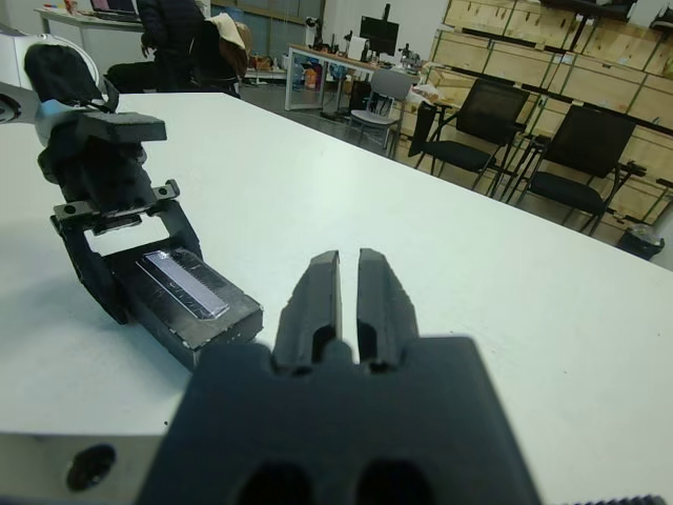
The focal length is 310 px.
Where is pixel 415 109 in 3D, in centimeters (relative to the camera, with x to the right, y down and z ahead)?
(57.2, -133.6, 260.3)

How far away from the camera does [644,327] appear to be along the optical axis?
355mm

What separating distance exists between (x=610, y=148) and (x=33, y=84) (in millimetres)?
2733

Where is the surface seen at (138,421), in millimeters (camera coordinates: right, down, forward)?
(-121, 88, 179)

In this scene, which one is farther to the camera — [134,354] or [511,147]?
[511,147]

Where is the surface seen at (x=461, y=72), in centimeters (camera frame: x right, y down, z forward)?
(102.3, -178.0, 279.6)

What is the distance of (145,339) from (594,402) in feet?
1.17

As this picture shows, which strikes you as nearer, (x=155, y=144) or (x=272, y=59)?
(x=155, y=144)

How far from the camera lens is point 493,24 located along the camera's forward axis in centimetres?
253.7

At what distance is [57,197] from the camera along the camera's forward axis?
339mm

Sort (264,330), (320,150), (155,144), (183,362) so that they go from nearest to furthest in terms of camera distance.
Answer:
(183,362) → (264,330) → (155,144) → (320,150)

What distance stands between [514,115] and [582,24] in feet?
2.66

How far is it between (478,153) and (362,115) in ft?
3.24

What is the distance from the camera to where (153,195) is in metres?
0.23

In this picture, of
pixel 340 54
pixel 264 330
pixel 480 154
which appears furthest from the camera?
pixel 340 54

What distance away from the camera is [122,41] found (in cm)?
294.9

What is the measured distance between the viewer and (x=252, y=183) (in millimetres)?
457

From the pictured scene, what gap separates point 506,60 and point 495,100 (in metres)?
0.51

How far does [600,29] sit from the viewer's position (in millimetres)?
2133

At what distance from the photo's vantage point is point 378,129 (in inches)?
123.45

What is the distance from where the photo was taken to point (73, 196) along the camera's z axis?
214mm

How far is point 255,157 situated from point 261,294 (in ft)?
1.14

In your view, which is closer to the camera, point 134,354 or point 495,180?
point 134,354
